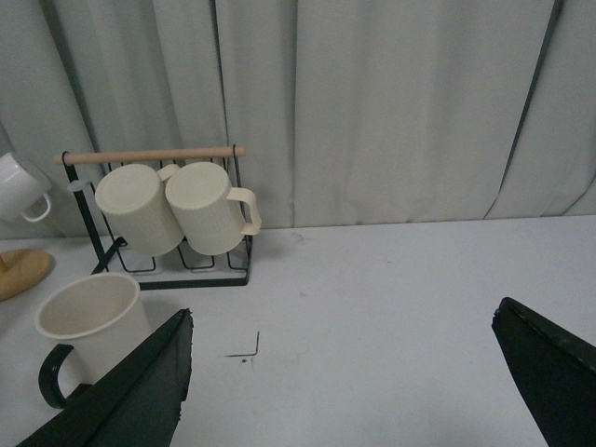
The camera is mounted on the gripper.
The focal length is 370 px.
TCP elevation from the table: 0.263m.
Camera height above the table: 0.334m.
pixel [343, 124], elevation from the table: 0.191m.
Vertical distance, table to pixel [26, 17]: 0.334m.
